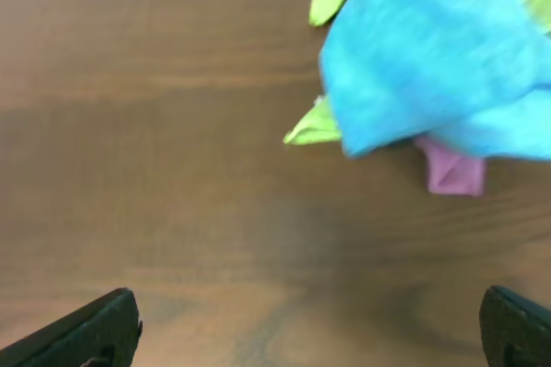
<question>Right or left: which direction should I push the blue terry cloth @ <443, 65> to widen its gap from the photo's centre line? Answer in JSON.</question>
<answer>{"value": "right"}</answer>
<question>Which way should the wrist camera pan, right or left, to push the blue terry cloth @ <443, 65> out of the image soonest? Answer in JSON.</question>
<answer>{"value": "left"}</answer>
